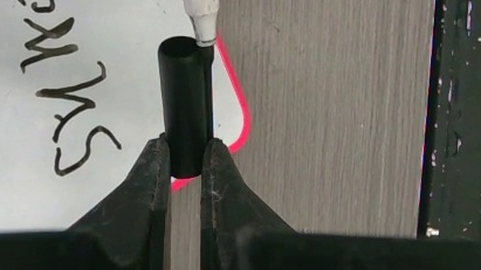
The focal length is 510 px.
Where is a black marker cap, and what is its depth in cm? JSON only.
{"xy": [183, 66], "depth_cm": 11.8}
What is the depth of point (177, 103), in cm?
12.4
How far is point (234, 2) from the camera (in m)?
0.381
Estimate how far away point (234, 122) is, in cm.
35.7
